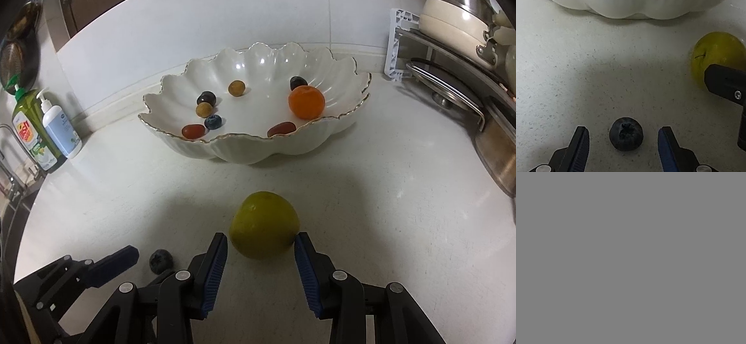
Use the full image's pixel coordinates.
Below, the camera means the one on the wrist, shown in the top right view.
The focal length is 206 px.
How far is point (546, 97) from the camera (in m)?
0.15
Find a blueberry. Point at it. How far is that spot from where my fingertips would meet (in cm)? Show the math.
Where the fingertips would meet: at (623, 132), depth ≈ 13.1 cm
Blueberry: at (626, 133), depth ≈ 12.6 cm
Forward = object depth - fingertip depth = 12.6 - 13.1 = -0.5 cm
Right of the fingertips ≈ 0.2 cm
Down from the fingertips ≈ -0.1 cm
Straight-line distance = √(forward² + right² + down²) = √((-0.5)² + 0.2² + (-0.1)²) = 0.5 cm
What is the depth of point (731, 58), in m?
0.13
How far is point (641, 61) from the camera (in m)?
0.18
